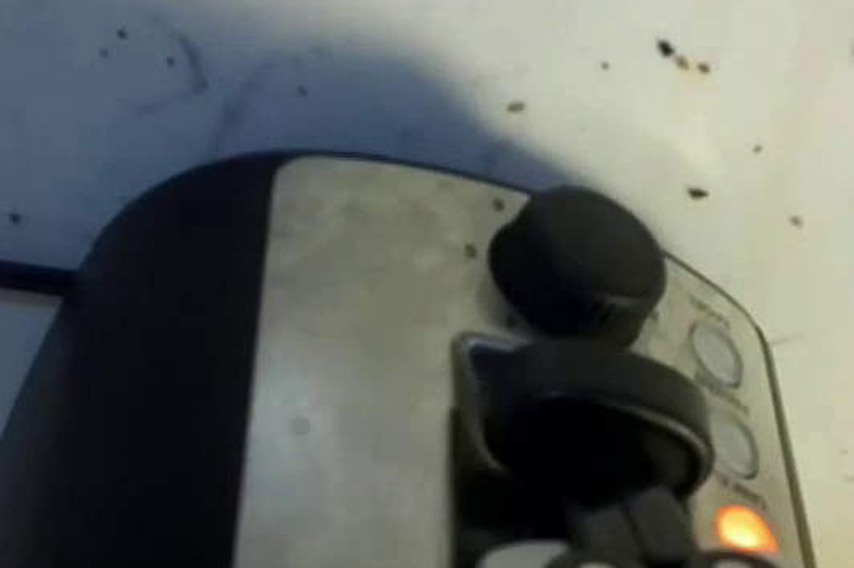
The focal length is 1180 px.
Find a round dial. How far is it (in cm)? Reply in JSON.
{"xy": [578, 262], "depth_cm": 18.6}
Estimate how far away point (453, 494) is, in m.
0.164
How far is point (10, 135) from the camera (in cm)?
22.6
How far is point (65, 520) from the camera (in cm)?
17.5
